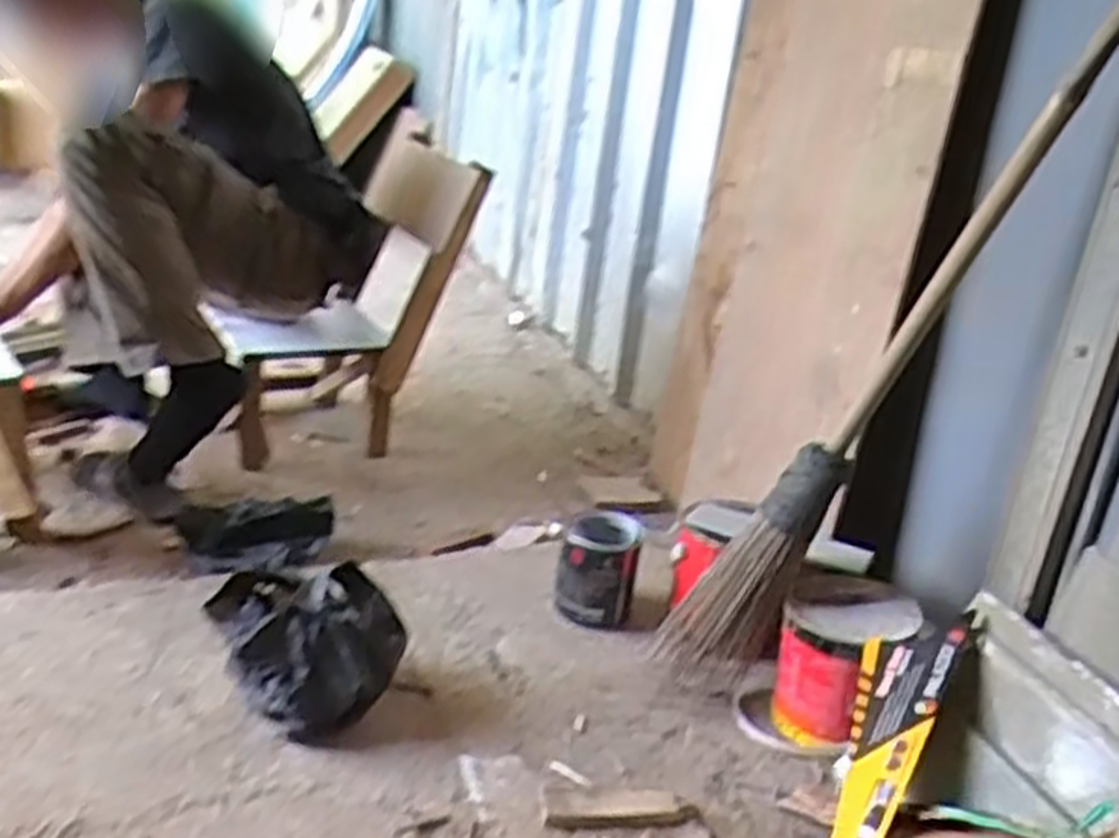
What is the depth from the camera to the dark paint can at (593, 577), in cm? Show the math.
Opposite edges: (599, 510), (600, 629)
Actual span across the line of sight: about 16.0 cm
Apparent span = sqrt((600 - 599)^2 + (629 - 510)^2) = 119 px
Focal length: about 1080 px
Depth = focal length * actual span / apparent span = 1080 * 16.0 / 119 = 145.2 cm
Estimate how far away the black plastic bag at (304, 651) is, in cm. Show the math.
Opposite edges: (246, 570), (343, 730)
Actual span across the line of sight: about 21.0 cm
Apparent span = sqrt((343 - 246)^2 + (730 - 570)^2) = 187 px
Depth = focal length * actual span / apparent span = 1080 * 21.0 / 187 = 121.3 cm
